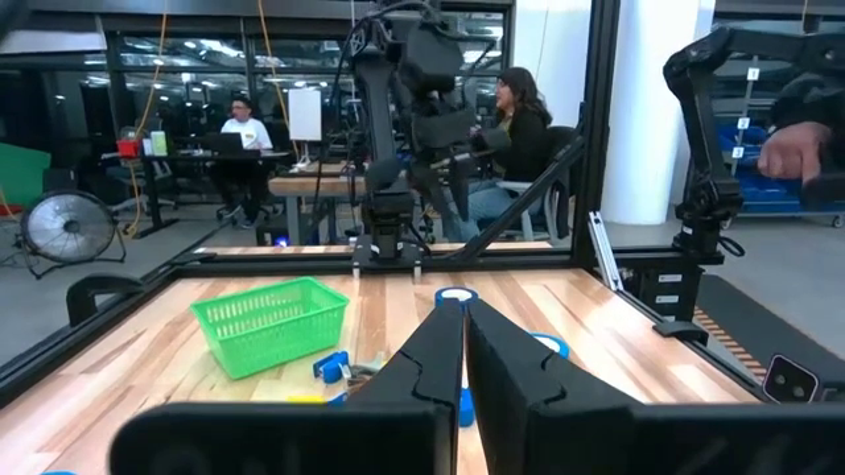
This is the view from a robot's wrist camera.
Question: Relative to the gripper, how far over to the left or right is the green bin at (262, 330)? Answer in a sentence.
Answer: Seen from the wrist camera, the green bin at (262, 330) is offset from the fingertips by 17.9 centimeters to the left.

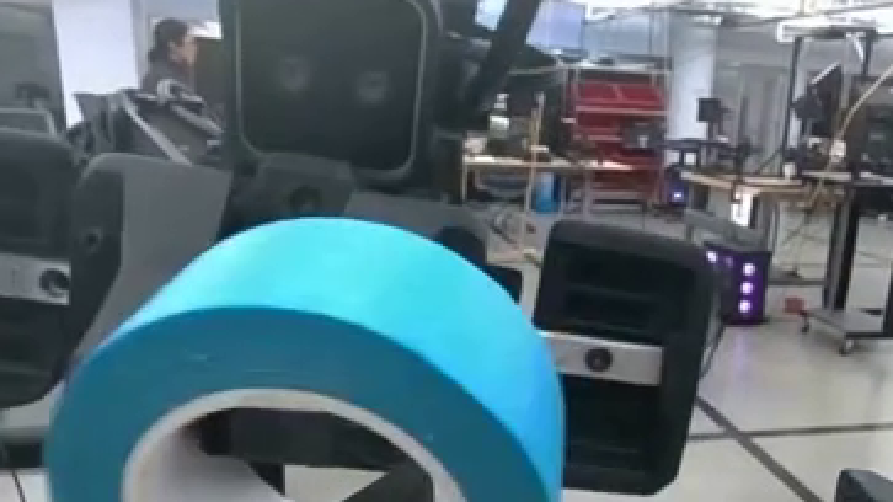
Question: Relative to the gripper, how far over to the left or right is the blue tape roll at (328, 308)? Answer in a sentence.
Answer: Seen from the wrist camera, the blue tape roll at (328, 308) is offset from the fingertips by 3.5 centimeters to the left.

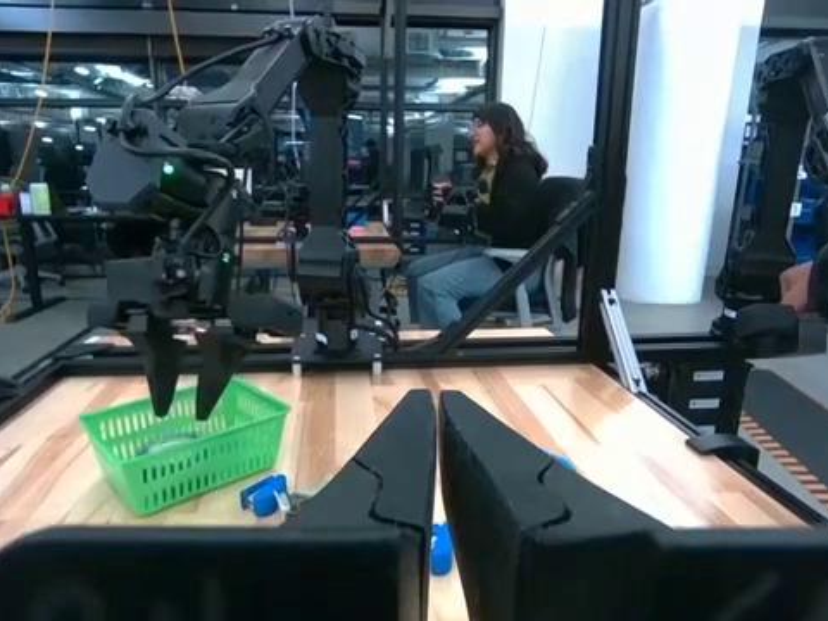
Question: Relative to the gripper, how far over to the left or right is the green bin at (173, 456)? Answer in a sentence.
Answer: Seen from the wrist camera, the green bin at (173, 456) is offset from the fingertips by 17.9 centimeters to the left.

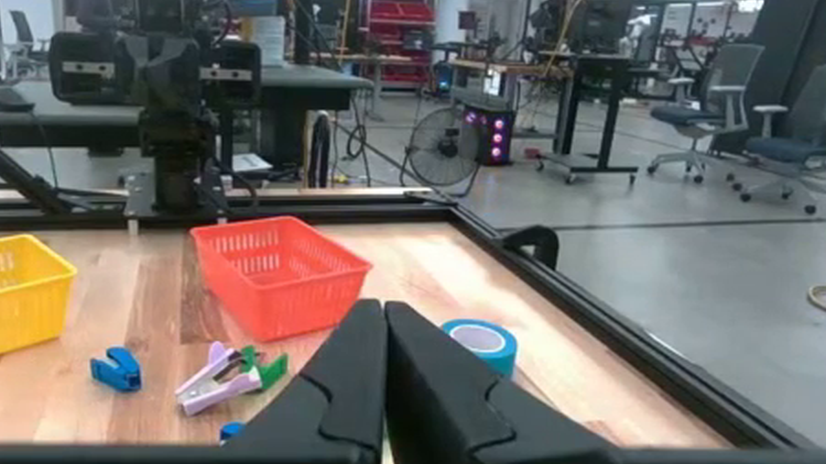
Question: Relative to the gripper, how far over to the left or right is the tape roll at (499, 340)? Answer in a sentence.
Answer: Seen from the wrist camera, the tape roll at (499, 340) is offset from the fingertips by 12.3 centimeters to the right.

